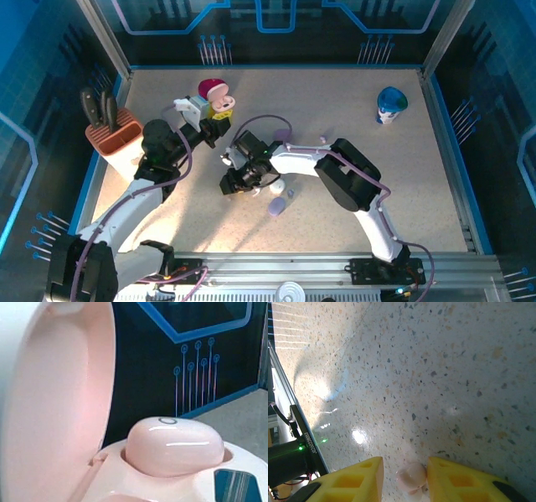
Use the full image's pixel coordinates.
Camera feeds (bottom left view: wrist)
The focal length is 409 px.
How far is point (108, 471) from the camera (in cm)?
7.7
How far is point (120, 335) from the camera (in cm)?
64.1
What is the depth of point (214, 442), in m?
0.085
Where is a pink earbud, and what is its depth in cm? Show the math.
Pixel: (172, 447)
Opposite edges: (125, 447), (224, 447)
Size in the image = 224 - 125 = 99 px
Physical size: about 2.1 cm
Depth = focal length * physical size / size in the image = 409 * 2.1 / 99 = 8.7 cm
